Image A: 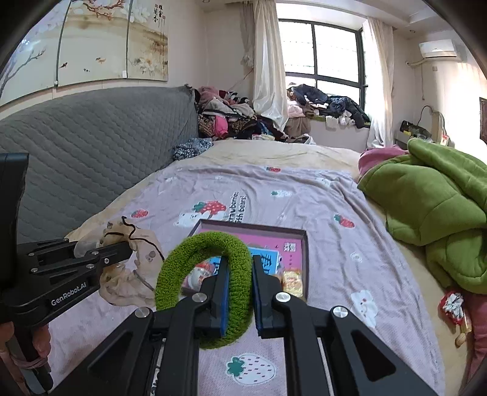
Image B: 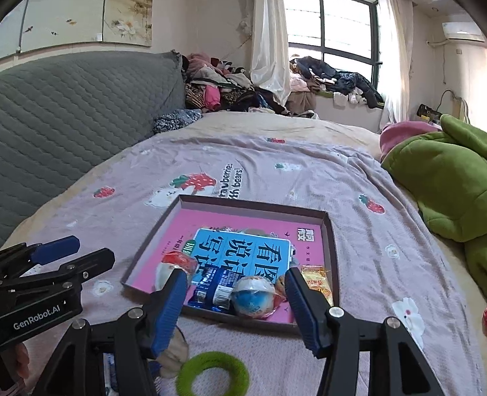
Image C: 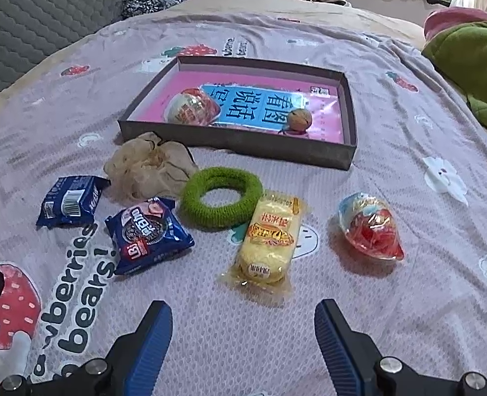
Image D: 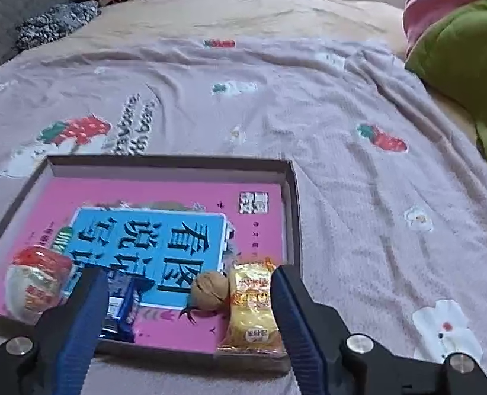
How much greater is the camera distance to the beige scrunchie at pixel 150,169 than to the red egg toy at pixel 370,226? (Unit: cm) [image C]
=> 6.4 centimetres.
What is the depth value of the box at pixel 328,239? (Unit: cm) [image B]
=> 32.6 centimetres.
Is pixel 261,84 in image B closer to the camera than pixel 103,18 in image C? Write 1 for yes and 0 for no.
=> 0
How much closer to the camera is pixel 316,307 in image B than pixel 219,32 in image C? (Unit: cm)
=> 64.6 centimetres.
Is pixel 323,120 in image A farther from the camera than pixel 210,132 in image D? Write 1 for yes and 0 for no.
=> 1
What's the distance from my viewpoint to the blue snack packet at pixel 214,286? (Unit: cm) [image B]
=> 24.4 centimetres.
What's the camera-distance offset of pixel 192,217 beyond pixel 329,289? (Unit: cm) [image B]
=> 17.1 centimetres.
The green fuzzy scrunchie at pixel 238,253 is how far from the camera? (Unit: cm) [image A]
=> 11.0 centimetres.
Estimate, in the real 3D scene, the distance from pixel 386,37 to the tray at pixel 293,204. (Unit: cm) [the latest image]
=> 80.5 centimetres.
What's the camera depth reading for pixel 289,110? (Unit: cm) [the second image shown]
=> 226.8 centimetres.
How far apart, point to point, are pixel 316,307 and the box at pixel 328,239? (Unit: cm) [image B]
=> 27.9 centimetres.
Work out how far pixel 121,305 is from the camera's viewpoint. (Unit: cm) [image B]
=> 23.0 centimetres.
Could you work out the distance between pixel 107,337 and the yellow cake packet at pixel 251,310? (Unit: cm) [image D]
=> 11.7 centimetres.
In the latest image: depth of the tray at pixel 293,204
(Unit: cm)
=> 36.1 centimetres.
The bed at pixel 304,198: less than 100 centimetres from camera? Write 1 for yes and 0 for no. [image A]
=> 1
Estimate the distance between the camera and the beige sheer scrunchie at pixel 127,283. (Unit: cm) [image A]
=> 14.0 centimetres.
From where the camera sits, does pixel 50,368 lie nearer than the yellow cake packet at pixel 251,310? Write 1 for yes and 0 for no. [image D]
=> 1
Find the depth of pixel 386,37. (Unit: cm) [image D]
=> 91.3 centimetres.
